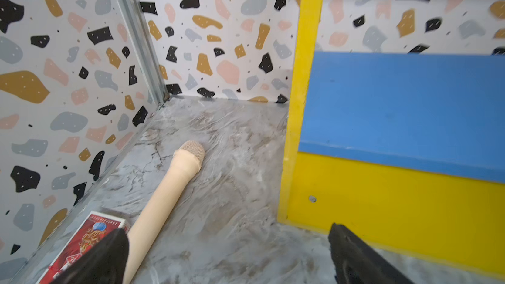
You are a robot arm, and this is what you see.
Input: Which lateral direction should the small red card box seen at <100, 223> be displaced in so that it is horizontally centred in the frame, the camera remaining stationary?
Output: right
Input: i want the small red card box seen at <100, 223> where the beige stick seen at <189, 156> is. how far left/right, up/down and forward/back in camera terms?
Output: right 11.2 cm, up 7.8 cm and forward 4.0 cm
